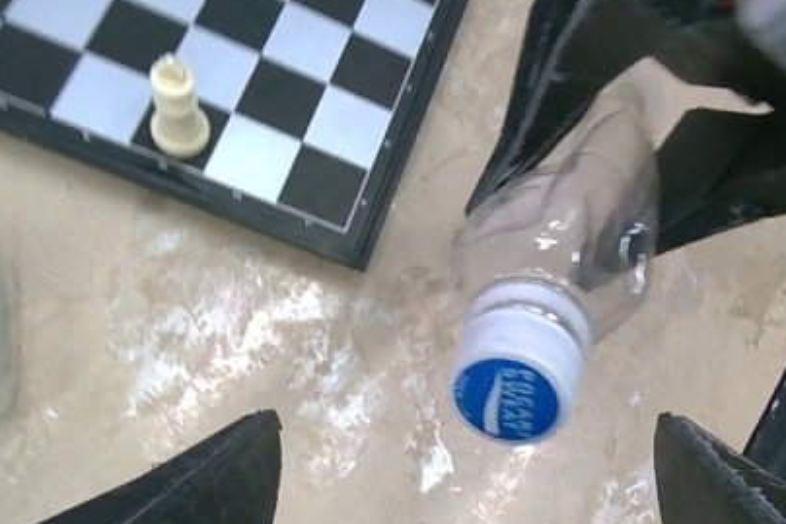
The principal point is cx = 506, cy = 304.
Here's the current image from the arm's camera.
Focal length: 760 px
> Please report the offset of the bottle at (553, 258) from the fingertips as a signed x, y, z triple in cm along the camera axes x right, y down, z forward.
(2.0, -3.6, 4.2)
